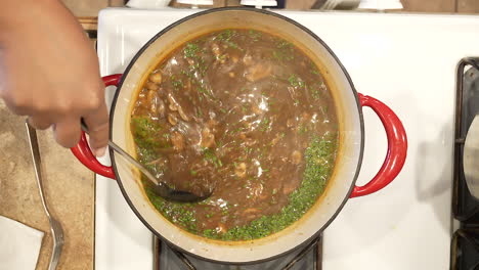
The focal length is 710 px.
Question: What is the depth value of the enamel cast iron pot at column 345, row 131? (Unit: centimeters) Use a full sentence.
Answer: From the lens, the enamel cast iron pot at column 345, row 131 is about 79.7 cm away.

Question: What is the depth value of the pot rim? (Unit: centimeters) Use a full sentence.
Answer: From the lens, the pot rim is about 74.0 cm away.

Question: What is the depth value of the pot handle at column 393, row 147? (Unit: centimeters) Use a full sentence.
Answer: From the lens, the pot handle at column 393, row 147 is about 76.0 cm away.

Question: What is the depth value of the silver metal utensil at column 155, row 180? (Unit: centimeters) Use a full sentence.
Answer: From the lens, the silver metal utensil at column 155, row 180 is about 77.7 cm away.

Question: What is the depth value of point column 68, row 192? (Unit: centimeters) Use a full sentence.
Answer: From the lens, point column 68, row 192 is about 92.5 cm away.

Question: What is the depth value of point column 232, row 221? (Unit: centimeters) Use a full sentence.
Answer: From the lens, point column 232, row 221 is about 80.6 cm away.

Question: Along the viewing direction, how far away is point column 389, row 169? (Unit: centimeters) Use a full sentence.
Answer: From the lens, point column 389, row 169 is about 75.5 cm away.

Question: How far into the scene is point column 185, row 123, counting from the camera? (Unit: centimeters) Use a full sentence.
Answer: As far as I can tell, point column 185, row 123 is 79.0 cm from the camera.

